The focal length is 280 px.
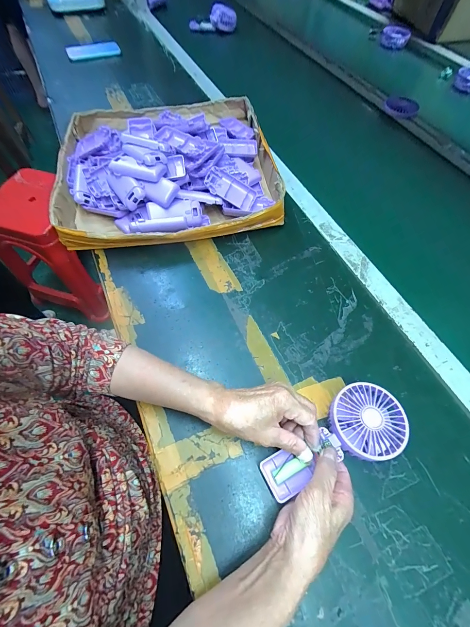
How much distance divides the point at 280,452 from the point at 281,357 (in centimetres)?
13.2

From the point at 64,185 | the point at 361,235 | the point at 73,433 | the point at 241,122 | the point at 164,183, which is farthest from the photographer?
the point at 361,235

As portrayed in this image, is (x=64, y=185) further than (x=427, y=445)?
Yes

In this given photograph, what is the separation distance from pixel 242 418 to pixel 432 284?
818 millimetres

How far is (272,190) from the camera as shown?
0.540 m

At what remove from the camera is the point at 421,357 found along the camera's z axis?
16.40 inches

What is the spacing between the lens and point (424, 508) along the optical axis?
1.083ft

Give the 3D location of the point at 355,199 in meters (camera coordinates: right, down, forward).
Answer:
(0.427, -0.405, 1.002)

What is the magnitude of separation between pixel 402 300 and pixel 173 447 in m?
0.414

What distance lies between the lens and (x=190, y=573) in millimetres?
294

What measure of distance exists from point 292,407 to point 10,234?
1.095 meters

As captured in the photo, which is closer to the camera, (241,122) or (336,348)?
(336,348)

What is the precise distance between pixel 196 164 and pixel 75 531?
0.551m

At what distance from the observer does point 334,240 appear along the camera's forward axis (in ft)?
1.737

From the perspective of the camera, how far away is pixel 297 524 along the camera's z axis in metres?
0.261

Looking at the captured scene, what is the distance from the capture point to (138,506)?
1.172 ft

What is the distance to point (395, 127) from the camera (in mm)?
821

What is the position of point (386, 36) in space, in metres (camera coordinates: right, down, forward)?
(0.583, -1.068, 1.086)

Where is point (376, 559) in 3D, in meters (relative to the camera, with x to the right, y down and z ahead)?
(0.152, 0.265, 0.305)

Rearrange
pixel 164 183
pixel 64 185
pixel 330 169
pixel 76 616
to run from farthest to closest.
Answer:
pixel 330 169, pixel 64 185, pixel 164 183, pixel 76 616

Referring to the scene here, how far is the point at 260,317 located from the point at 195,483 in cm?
24.3

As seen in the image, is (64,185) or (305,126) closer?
(64,185)

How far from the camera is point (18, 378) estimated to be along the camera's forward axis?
0.812ft
